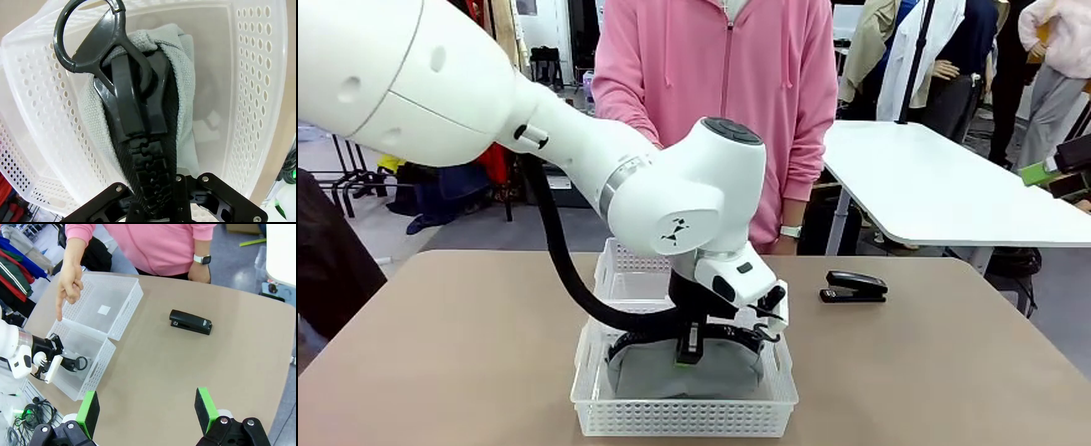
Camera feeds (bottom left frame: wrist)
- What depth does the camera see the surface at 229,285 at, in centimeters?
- 155.6 cm
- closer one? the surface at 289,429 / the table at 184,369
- the table at 184,369
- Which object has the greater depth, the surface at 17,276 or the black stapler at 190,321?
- the surface at 17,276
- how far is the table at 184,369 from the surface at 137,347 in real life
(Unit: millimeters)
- 163 mm
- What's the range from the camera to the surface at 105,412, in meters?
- 0.502 m
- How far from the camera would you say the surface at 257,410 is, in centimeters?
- 35.4 cm
